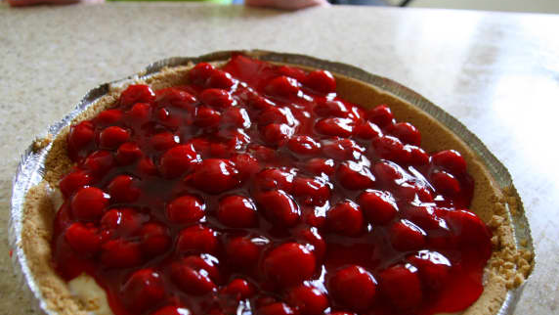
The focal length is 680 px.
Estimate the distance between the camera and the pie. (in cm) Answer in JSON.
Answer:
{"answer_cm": 30.1}
